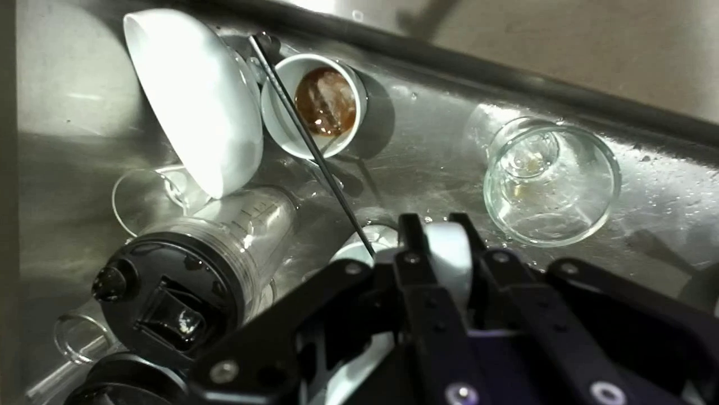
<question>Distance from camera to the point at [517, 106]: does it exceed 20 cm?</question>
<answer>Yes</answer>
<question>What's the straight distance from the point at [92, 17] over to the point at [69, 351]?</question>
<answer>29.7 cm</answer>
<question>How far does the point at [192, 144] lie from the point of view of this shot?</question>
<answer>39.5 cm</answer>
